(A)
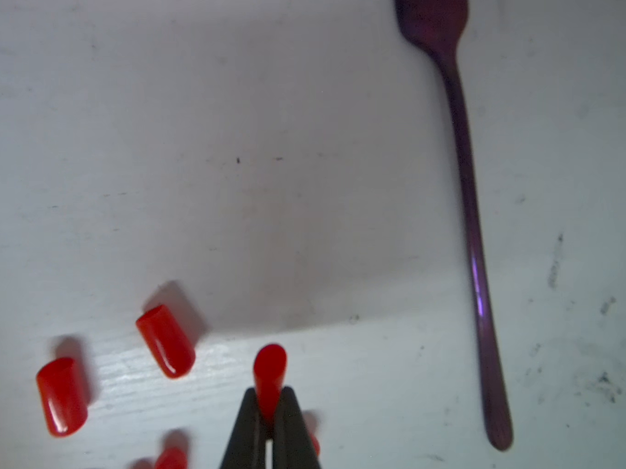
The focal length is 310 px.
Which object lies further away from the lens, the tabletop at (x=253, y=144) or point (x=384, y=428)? Comparing the tabletop at (x=253, y=144) with point (x=384, y=428), the object at greater depth is point (x=384, y=428).
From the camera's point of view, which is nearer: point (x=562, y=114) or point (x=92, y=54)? Between point (x=92, y=54) and point (x=562, y=114), the nearer to the camera turns out to be point (x=92, y=54).
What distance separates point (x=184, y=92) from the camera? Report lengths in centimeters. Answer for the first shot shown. Relative to the camera, point (x=184, y=92) sits at a depth of 8.9 centimetres.
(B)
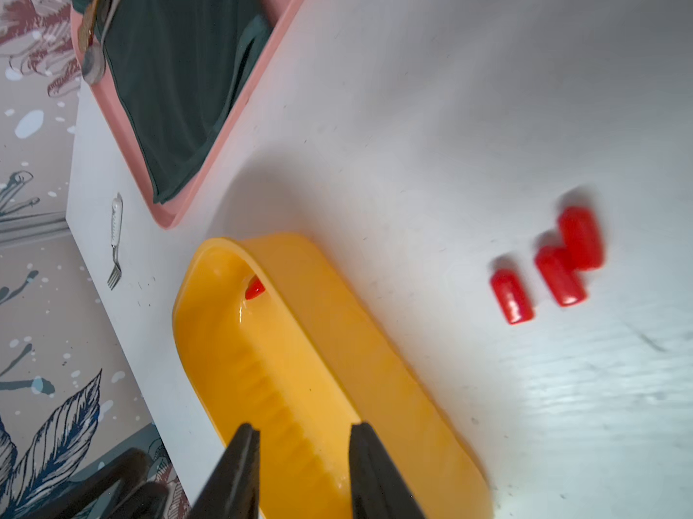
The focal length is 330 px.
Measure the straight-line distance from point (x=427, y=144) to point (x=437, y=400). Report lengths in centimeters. Point (x=437, y=400) lies at a distance from point (x=427, y=144) of about 13.9 centimetres.
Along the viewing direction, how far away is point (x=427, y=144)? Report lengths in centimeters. Seen from the camera, point (x=427, y=144) lies at a depth of 17.3 centimetres.
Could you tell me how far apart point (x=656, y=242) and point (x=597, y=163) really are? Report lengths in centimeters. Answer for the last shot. The direct distance between point (x=656, y=242) and point (x=597, y=163) works out to 3.4 centimetres.
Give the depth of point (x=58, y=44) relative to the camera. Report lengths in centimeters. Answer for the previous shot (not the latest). The z-distance from the camera to point (x=58, y=44) is 7.7 centimetres.
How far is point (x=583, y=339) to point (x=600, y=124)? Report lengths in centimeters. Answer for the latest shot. The segment joining point (x=583, y=339) and point (x=600, y=124) has a length of 8.3 centimetres.
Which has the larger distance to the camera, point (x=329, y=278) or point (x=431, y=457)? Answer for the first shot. As for point (x=329, y=278) and point (x=431, y=457), the farther away is point (x=431, y=457).
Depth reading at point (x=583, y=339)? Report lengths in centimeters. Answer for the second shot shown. From the lens, point (x=583, y=339) is about 16.0 centimetres away.
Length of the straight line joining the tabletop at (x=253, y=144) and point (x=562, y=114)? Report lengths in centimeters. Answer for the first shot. Measured in 3D, the distance from the tabletop at (x=253, y=144) to point (x=562, y=114) is 11.1 centimetres.
